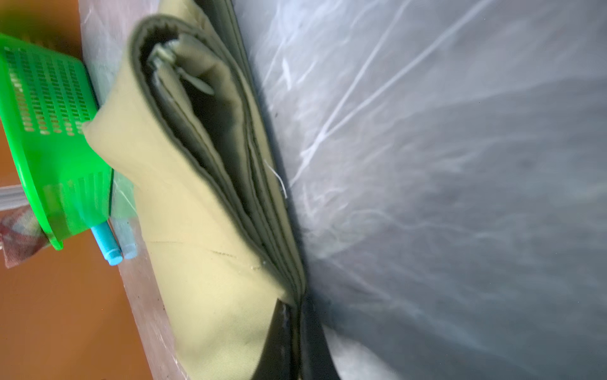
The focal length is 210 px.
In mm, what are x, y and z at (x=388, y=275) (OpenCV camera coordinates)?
(31, 28, 71)

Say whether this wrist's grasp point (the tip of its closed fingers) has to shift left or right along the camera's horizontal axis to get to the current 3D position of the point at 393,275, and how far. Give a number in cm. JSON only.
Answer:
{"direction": "right", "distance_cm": 3.3}

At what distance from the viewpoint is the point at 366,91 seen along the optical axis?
2.53 inches

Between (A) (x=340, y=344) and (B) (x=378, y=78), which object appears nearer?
(B) (x=378, y=78)

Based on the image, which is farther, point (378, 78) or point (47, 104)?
point (47, 104)

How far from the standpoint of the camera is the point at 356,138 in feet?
0.227

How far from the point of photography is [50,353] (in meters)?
0.525

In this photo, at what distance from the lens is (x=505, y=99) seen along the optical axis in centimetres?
4.5

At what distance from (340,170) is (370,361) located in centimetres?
7.0

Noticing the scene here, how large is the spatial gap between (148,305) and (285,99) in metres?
0.477

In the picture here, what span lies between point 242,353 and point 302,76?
131mm

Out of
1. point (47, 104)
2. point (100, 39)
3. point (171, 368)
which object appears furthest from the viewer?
point (171, 368)

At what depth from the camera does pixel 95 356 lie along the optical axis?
563mm

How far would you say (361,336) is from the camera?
8.2 cm

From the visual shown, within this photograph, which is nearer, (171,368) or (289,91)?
(289,91)

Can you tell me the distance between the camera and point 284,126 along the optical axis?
0.089 m

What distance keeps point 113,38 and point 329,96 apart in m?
0.287

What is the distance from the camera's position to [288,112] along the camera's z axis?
0.281 ft

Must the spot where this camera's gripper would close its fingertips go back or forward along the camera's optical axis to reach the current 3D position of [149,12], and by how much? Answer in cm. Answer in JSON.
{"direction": "forward", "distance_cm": 6.2}

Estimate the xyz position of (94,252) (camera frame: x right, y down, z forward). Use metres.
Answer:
(-0.603, 0.192, 0.637)

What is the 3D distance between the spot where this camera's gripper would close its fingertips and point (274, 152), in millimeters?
64

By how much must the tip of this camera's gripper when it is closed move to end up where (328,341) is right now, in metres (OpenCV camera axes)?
(0.015, 0.015, 0.001)

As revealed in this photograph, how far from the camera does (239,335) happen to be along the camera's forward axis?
11.7 centimetres

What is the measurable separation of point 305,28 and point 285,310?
9.6cm

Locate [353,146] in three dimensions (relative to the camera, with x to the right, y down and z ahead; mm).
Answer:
(19, -11, 70)

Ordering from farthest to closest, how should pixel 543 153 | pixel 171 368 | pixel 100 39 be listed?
pixel 171 368 > pixel 100 39 > pixel 543 153

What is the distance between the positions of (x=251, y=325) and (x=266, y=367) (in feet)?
0.188
